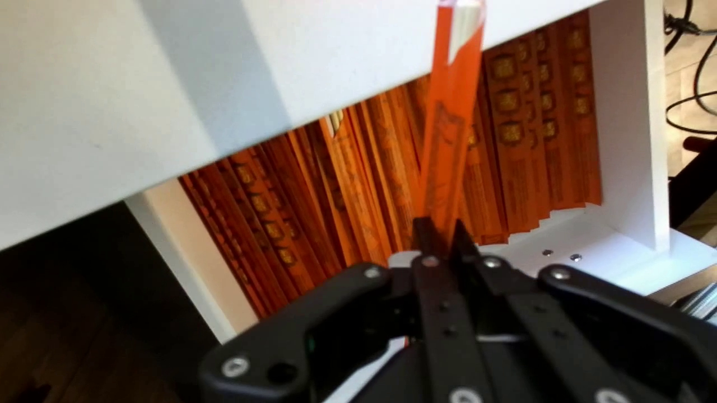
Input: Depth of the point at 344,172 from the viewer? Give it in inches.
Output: 12.9 inches.
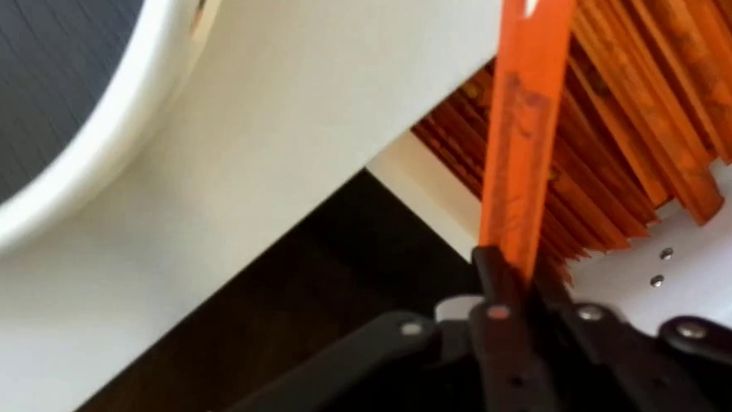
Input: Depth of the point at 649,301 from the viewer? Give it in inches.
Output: 15.2 inches.
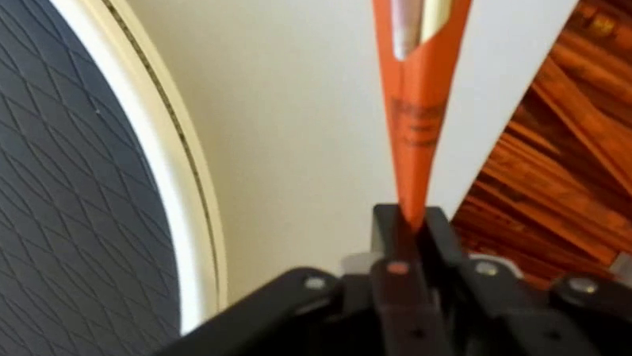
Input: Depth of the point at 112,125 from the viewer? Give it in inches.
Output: 8.7 inches.
